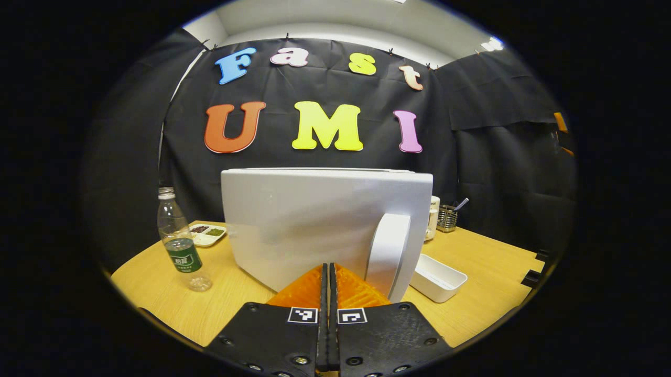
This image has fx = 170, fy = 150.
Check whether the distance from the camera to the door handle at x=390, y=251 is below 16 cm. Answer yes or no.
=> yes
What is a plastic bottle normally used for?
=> It is used for holding drinks.
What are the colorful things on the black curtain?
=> Letters
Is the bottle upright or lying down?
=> Upright
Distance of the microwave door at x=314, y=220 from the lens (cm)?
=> 15.2 cm
